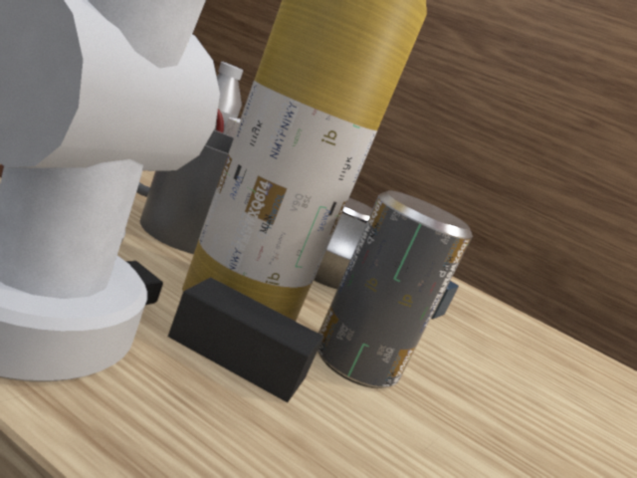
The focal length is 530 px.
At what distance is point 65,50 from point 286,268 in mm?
190

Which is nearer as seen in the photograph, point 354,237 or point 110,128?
point 110,128

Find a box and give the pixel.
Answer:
(245, 338)

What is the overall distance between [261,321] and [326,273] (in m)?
0.156

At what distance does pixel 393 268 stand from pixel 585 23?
2.354ft

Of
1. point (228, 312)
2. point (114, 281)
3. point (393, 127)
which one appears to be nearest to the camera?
point (114, 281)

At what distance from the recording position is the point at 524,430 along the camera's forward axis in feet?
1.259

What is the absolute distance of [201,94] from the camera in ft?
0.827

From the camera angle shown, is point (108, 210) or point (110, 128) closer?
point (110, 128)

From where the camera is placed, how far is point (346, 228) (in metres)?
0.592

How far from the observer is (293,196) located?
0.328 meters

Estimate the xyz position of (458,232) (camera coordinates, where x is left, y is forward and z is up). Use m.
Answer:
(-0.086, 0.323, 0.004)

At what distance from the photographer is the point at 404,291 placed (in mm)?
328

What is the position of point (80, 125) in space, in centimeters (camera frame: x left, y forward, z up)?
(9.0, 20.0, 4.3)

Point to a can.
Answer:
[391,289]

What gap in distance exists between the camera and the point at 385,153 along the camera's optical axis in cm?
98.3

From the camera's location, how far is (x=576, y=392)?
49.3cm

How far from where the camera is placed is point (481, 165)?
91.4cm

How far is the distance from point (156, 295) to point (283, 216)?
9.8 centimetres
